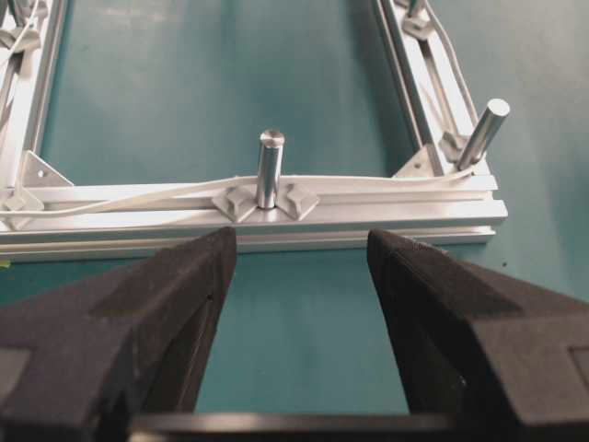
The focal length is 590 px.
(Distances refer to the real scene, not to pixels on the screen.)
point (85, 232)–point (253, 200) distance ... 0.091 m
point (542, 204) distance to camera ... 0.380 m
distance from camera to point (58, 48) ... 0.412 m
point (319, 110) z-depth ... 0.410 m
